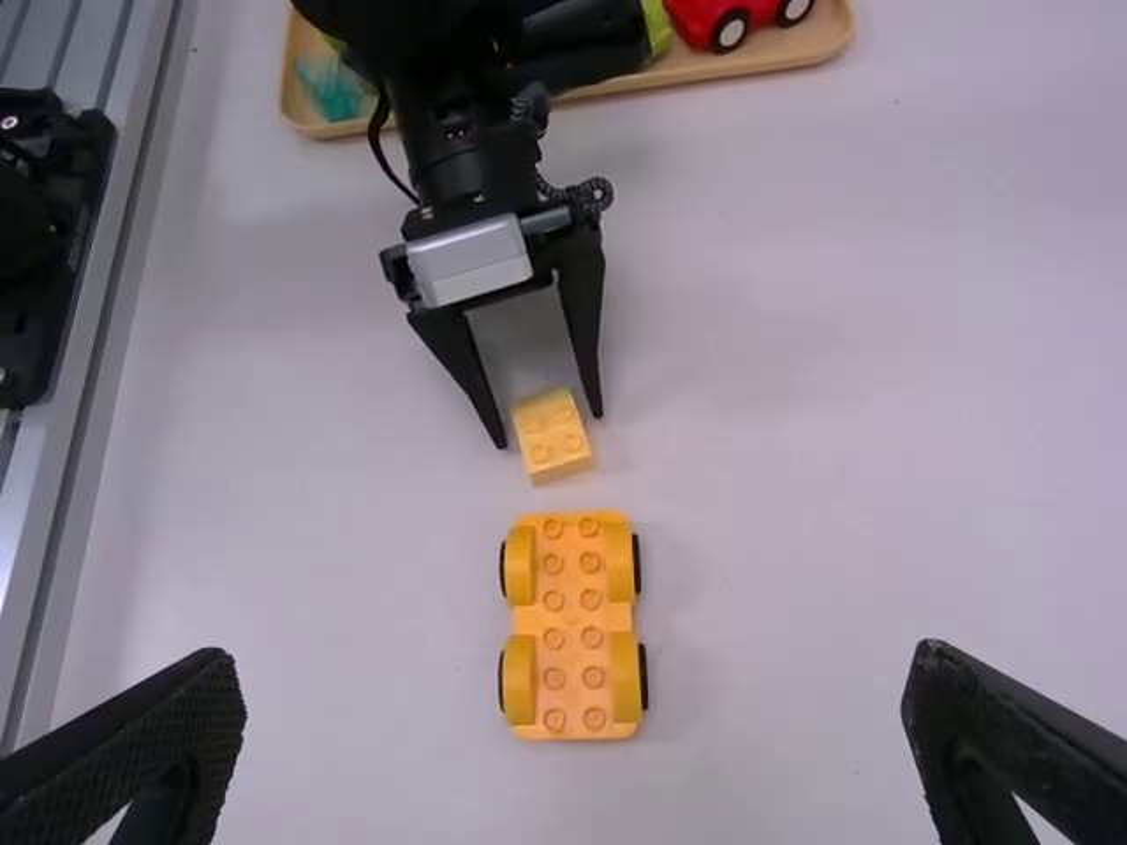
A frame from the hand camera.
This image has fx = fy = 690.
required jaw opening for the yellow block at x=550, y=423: 3.1 centimetres
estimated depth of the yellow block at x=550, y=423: 33.3 centimetres
